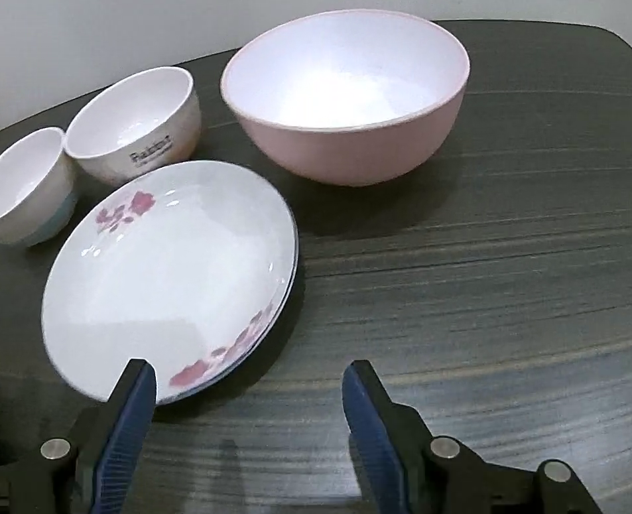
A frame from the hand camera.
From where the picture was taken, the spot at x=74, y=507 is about 5.6 cm away.
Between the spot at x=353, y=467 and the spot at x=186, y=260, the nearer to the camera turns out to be the spot at x=353, y=467.
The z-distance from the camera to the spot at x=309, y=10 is 38.2 cm.
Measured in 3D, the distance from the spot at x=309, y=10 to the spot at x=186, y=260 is 31.0 cm.
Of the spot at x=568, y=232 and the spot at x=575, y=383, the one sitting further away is the spot at x=568, y=232.
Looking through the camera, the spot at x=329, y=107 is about 27.9 cm away.
